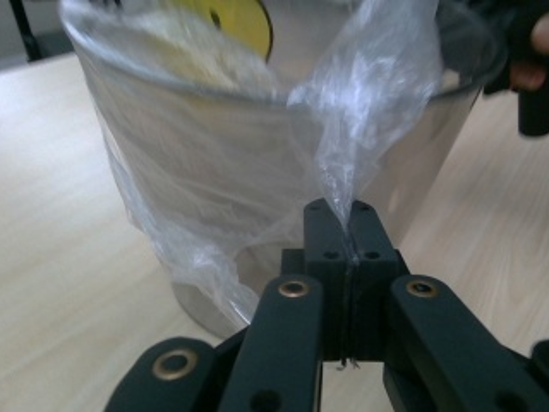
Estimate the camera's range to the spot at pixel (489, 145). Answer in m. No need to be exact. That's 0.38 m.
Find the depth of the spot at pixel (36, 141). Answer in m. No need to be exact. It's roughly 0.34 m from the lens.
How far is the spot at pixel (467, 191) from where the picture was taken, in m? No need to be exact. Looks like 0.32 m.
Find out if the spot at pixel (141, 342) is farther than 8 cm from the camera yes
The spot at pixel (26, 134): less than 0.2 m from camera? no
